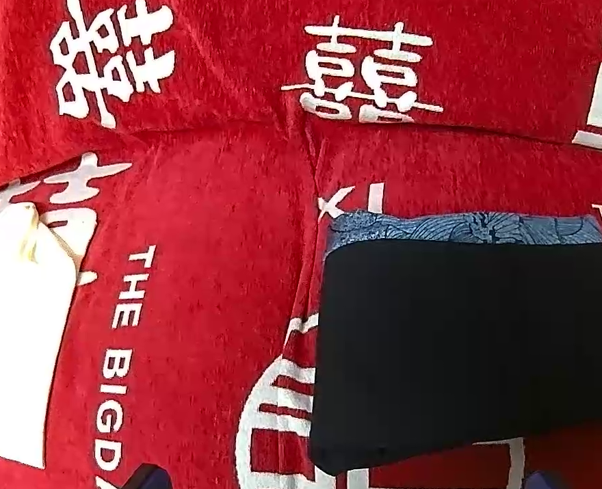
What's the camera's distance to the spot at pixel (534,258)? It's about 31.8 cm away.
The spot at pixel (73,102) further away than the spot at pixel (27,414)? (yes/no) yes
How far into the scene is the spot at pixel (159,76), counting from the camera? Maybe 47.7 cm.
Estimate depth: the spot at pixel (165,209). Close to 51.2 cm.
For the log: distance between the spot at pixel (165,209) and the spot at pixel (27,414)? About 29.8 cm, straight-line.
